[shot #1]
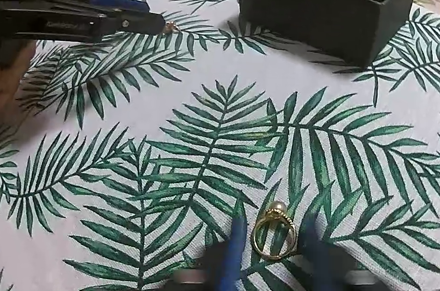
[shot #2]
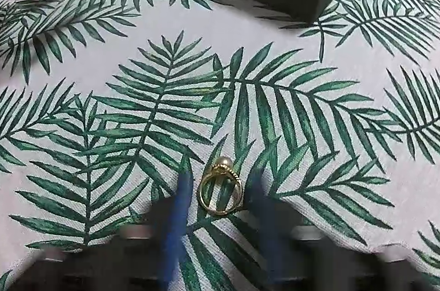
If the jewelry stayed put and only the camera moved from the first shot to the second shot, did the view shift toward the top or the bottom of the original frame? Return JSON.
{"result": "the bottom"}
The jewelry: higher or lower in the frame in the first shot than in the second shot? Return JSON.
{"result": "lower"}
